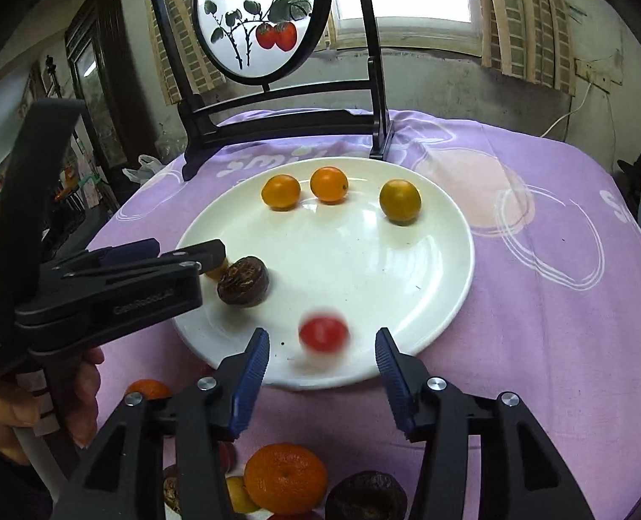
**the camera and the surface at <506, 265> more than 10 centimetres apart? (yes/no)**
Yes.

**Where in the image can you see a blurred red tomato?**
<324, 334>

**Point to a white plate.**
<343, 255>

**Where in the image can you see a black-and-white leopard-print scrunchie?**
Not in the image.

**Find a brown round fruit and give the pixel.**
<242, 287>

